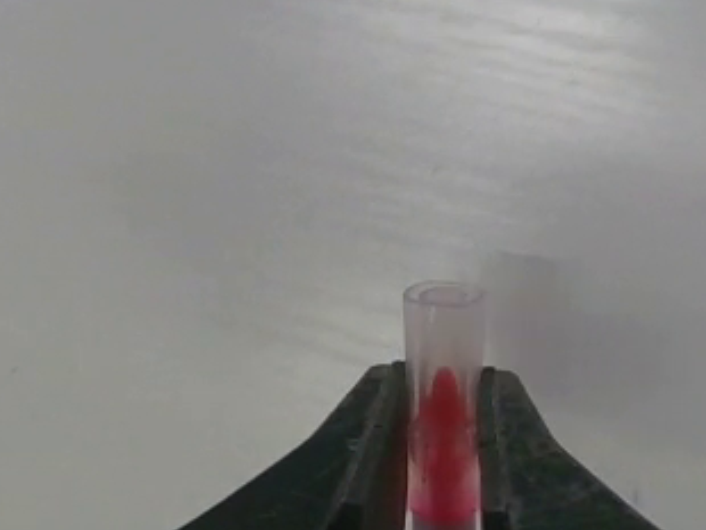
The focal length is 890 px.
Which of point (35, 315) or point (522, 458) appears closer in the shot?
point (522, 458)

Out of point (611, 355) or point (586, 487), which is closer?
point (586, 487)

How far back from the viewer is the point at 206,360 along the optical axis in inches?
7.57

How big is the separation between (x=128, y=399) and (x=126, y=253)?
0.03 metres

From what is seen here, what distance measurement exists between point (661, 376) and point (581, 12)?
6.6 centimetres

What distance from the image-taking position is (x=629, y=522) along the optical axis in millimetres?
79

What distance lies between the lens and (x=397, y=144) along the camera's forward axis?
0.541 ft

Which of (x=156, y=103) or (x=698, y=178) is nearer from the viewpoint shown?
(x=698, y=178)

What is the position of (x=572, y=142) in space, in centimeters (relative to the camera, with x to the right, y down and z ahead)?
(3.8, -2.2, 15.3)

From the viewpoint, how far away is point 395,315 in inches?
6.84

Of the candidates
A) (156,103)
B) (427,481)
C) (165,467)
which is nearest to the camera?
(427,481)

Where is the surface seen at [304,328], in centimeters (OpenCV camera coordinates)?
(-0.9, 1.3, 18.2)

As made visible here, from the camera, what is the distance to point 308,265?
7.00 inches

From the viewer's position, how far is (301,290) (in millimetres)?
180

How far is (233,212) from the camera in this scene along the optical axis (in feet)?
0.59

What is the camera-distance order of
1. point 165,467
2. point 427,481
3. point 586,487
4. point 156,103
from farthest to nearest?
point 165,467, point 156,103, point 427,481, point 586,487

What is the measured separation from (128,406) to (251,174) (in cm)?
6.2

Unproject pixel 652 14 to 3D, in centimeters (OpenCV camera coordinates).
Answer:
(4.9, -4.1, 14.3)

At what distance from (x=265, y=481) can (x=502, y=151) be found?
8.3cm

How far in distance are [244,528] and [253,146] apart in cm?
10.5

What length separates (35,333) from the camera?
207 mm

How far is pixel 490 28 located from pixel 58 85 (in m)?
0.09

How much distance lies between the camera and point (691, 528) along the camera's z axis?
162 mm
